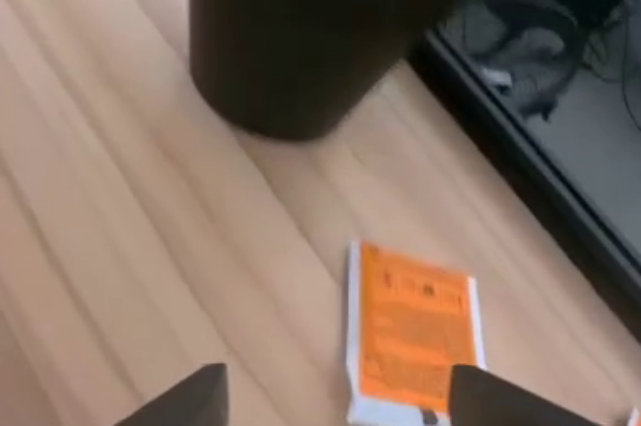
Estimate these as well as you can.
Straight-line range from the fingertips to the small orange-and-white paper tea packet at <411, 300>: 128 millimetres.
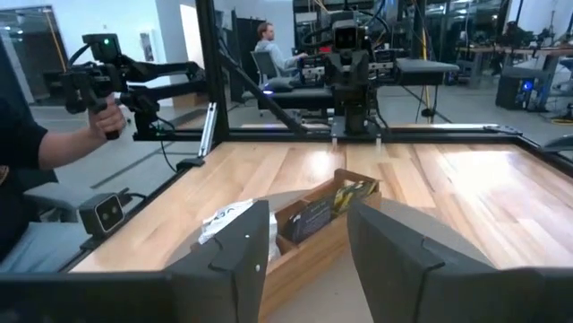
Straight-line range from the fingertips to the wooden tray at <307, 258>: 212 millimetres.
